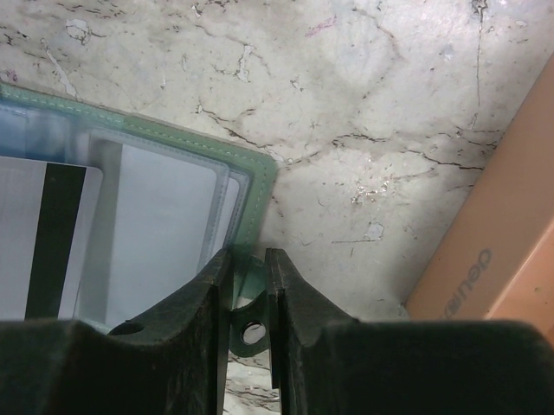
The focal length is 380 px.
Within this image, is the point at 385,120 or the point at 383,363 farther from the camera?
the point at 385,120

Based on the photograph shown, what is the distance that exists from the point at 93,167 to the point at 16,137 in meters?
0.03

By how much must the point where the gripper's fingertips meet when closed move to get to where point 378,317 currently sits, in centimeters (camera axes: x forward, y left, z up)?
(1.6, -5.5, -2.9)

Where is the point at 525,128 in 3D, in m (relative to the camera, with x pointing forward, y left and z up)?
(0.122, -0.080, 0.026)

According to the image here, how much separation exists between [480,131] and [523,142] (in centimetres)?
1.5

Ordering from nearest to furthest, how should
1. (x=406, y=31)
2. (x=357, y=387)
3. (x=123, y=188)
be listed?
(x=357, y=387) → (x=406, y=31) → (x=123, y=188)

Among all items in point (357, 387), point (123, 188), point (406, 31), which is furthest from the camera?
point (123, 188)

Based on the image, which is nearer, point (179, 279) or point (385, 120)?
point (385, 120)

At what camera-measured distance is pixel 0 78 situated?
0.13 metres

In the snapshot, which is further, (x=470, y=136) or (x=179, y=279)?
(x=179, y=279)

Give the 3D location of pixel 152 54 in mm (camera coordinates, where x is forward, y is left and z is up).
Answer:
(129, 43, 53)

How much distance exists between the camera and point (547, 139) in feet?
0.37

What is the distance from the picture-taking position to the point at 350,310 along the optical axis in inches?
6.46

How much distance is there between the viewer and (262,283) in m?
0.15

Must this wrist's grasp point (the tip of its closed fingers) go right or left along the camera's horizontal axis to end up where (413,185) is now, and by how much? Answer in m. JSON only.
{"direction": "right", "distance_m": 0.061}

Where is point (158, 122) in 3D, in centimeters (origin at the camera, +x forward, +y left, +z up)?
(13.8, 4.4, 3.1)

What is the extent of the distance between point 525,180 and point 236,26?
0.10 meters

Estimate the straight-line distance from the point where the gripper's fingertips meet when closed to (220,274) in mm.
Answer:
40

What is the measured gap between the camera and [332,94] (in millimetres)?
131

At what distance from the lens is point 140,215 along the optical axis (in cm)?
14.7

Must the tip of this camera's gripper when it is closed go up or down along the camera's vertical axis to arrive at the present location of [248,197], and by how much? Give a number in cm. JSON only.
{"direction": "up", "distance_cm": 2.3}

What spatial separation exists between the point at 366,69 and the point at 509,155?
56mm

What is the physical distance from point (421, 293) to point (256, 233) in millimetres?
70

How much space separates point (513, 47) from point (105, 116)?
0.14 m

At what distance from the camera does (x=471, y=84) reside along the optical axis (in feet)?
0.42

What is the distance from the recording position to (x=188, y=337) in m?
0.07

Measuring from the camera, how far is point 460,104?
0.13 m
